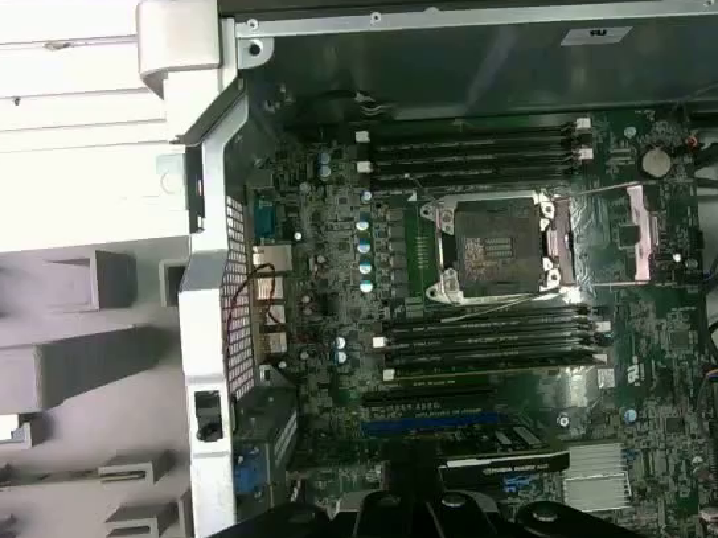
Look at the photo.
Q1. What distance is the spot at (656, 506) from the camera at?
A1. approximately 34.9 cm

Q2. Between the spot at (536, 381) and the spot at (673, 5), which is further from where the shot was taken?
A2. the spot at (536, 381)

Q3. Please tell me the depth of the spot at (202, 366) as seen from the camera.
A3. approximately 20.7 cm

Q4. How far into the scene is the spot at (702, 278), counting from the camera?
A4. approximately 35.2 cm

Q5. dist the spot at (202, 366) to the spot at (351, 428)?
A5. approximately 17.3 cm

